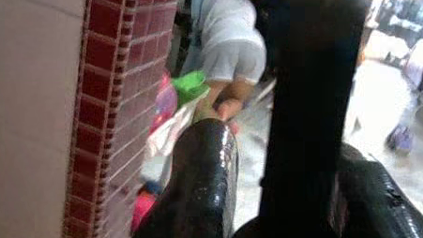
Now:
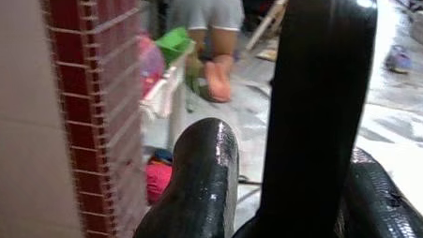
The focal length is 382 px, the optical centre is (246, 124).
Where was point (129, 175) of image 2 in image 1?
[120, 207]
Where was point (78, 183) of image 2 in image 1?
[69, 207]
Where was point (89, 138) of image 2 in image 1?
[92, 168]
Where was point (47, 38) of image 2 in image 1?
[78, 71]
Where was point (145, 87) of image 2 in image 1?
[154, 124]
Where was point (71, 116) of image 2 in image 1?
[81, 145]
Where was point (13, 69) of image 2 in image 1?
[38, 90]
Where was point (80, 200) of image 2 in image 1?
[66, 225]
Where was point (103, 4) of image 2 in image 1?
[138, 51]
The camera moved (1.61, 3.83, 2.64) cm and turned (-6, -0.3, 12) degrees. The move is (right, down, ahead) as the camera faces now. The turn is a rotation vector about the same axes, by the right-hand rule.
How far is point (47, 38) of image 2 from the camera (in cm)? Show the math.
Match in image 1: (78, 71)
Lens distortion: small
With the camera's turn undone = (78, 71) rotated by (6, 0.3, -12) degrees = (66, 67)
Shift in y = 67 - 38 = 29 px
Pixels from centre = 67 - 124 = -57 px
Depth = (focal length × move down - pixels from centre × move ahead) / shift = (382 × 3.83 - (-57) × 2.64) / 29 = (1463.06 - (-150.48)) / 29 = 1613.54 / 29 = 55.6 cm
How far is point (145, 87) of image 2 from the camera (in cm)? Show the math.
Match in image 1: (154, 124)
Lens distortion: small
With the camera's turn undone = (154, 124) rotated by (6, 0.3, -12) degrees = (154, 103)
Shift in y = 103 - 87 = 16 px
Pixels from centre = 103 - 124 = -21 px
Depth = (focal length × move down - pixels from centre × move ahead) / shift = (382 × 3.83 - (-21) × 2.64) / 16 = (1463.06 - (-55.44)) / 16 = 1518.5 / 16 = 94.9 cm
